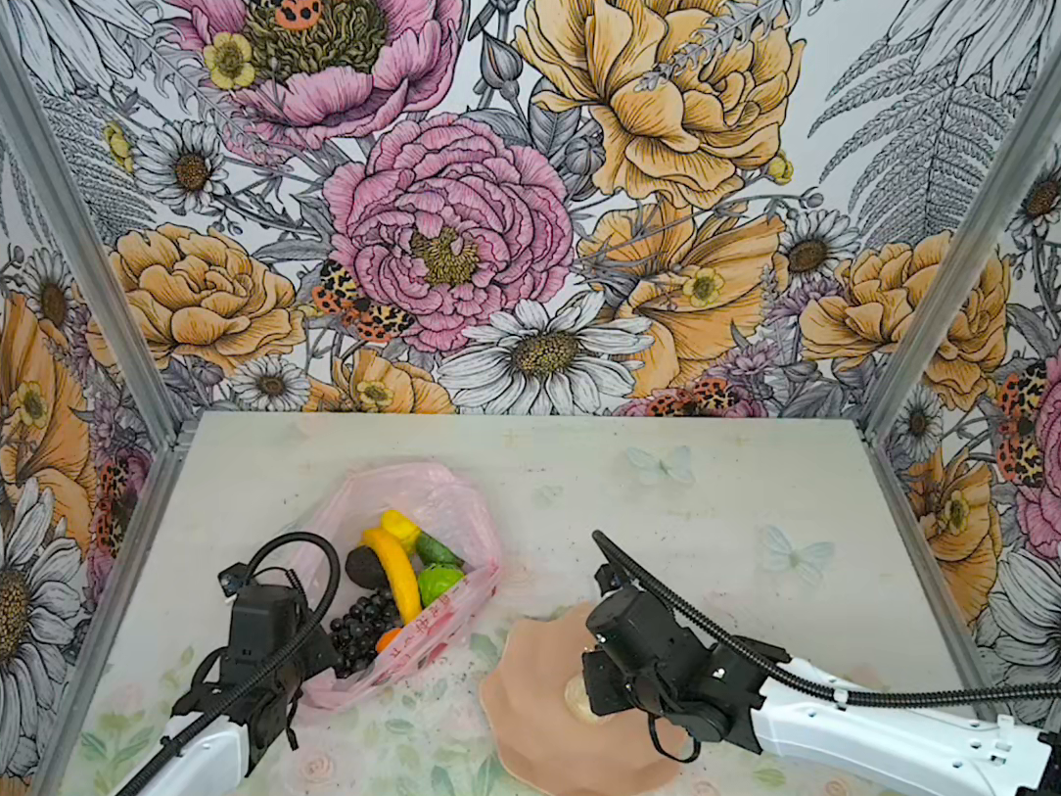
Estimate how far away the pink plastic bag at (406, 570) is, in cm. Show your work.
Actual size ≈ 29.4 cm
Edges: (396, 678), (415, 462)
Size in the image = sqrt((415 - 396)^2 + (678 - 462)^2) = 217 px
Focal length ≈ 740 px
Depth = focal length * actual size / size in the image = 740 * 29.4 / 217 = 100.3 cm
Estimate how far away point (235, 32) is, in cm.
83.2
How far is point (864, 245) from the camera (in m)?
1.033
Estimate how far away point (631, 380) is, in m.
1.216
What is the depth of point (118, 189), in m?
0.966
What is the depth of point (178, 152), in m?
0.928
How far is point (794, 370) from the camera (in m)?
1.206
